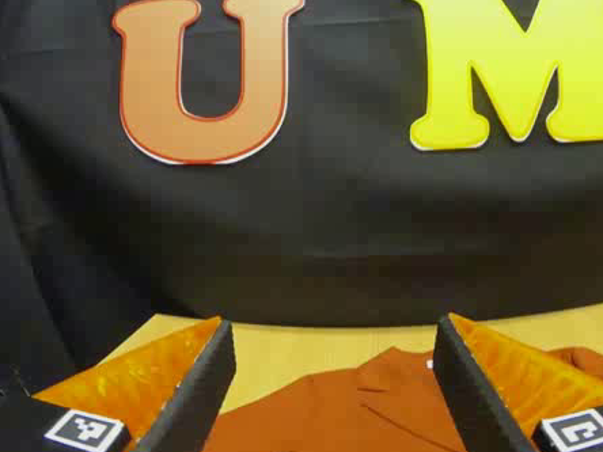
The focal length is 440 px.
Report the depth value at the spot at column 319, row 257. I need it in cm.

65.0 centimetres

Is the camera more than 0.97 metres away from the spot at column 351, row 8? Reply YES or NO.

NO

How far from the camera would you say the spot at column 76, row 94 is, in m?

0.626 metres

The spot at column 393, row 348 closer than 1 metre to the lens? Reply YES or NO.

YES

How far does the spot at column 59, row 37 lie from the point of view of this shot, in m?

0.602 metres

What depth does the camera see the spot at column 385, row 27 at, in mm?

545 millimetres

